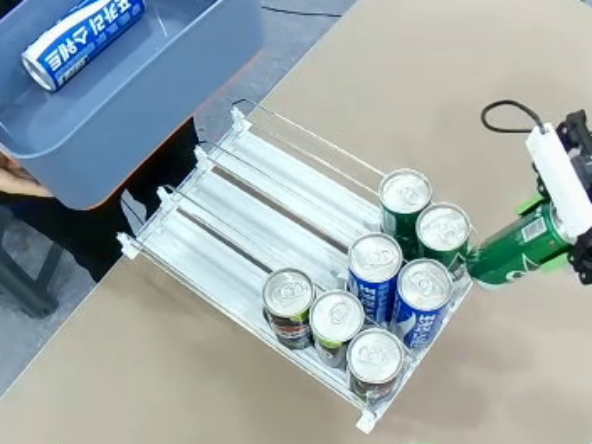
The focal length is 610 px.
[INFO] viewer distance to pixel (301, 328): 59 centimeters.
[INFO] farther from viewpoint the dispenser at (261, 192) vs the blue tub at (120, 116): The dispenser.
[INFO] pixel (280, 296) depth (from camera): 57 centimeters.
